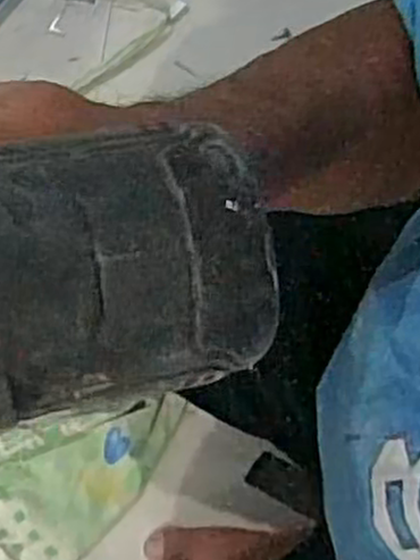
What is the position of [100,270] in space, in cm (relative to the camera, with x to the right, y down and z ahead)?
(-2.1, -0.2, 15.9)

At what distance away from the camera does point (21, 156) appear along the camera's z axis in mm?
168

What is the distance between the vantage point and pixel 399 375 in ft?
1.22

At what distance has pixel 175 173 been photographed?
0.566 feet

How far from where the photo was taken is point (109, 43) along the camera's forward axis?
3.098 feet

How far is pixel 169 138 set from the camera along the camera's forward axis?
18.0 centimetres

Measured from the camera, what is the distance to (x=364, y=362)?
16.99 inches

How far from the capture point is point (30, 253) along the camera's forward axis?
0.511 ft

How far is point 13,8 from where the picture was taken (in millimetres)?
960

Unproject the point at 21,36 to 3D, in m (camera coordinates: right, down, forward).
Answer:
(-0.221, -0.283, 0.942)

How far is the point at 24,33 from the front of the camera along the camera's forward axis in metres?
0.94

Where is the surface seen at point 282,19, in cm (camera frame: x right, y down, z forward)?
(8.5, -30.4, 95.7)
